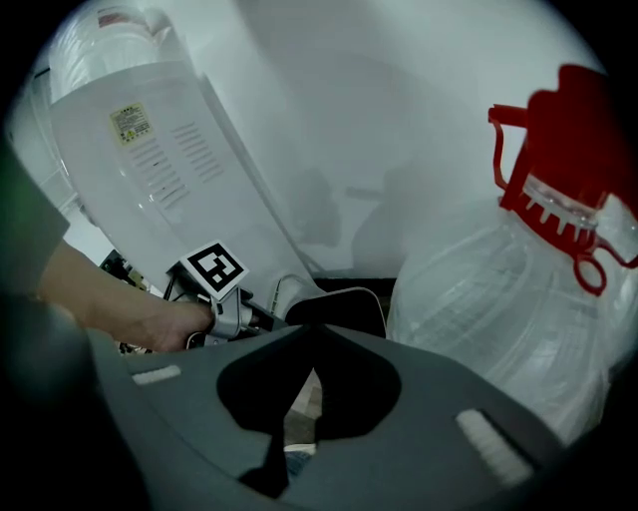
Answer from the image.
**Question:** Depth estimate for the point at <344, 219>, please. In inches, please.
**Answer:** about 13.2 inches

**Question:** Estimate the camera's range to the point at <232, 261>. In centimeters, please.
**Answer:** about 17.9 centimeters

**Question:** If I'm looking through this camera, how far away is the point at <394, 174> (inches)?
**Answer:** about 9.1 inches

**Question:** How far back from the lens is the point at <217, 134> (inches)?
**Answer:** about 8.2 inches

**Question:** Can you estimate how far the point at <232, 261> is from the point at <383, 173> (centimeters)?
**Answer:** about 27.8 centimeters

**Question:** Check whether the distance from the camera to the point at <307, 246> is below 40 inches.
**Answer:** yes

